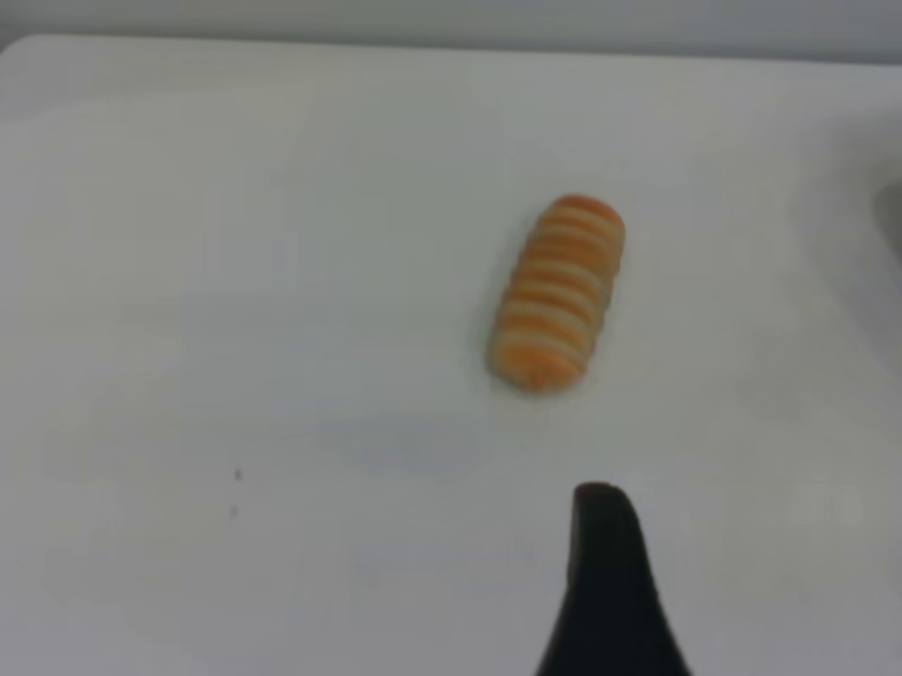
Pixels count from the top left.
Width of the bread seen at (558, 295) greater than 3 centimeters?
Yep.
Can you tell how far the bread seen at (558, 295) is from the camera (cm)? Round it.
52 centimeters.
